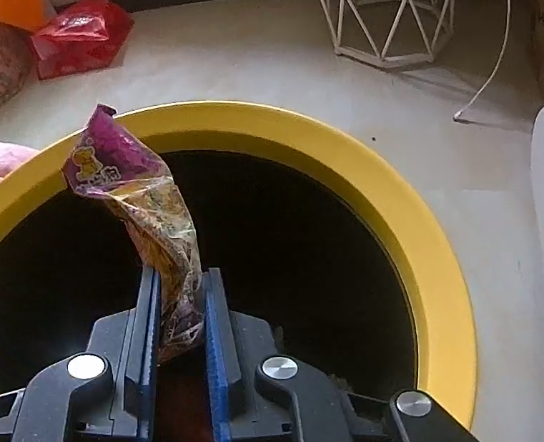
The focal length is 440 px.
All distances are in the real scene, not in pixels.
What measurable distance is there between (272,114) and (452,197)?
25.76 inches

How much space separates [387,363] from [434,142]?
0.758 m

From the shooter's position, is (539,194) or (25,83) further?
(25,83)

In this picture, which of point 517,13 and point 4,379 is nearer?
point 4,379

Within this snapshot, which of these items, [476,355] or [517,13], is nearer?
[476,355]

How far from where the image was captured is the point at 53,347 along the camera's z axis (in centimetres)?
24.3

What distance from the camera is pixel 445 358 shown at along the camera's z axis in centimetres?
14.2

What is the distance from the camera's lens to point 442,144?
0.851 meters

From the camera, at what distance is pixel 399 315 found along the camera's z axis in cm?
18.2

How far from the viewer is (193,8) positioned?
1376mm

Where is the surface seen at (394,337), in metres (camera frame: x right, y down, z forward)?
(0.056, 0.052, 0.185)

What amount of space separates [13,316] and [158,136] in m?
0.139

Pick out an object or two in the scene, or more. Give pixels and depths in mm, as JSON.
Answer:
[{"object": "purple-and-yellow snack wrapper", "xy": [139, 199], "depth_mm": 125}]

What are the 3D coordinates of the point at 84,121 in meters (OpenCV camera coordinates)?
(-0.526, -0.281, 1.140)

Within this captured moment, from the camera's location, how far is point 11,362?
0.713ft

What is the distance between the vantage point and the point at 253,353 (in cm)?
9.2

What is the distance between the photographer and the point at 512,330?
616mm

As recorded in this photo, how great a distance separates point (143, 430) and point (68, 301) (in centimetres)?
21.5
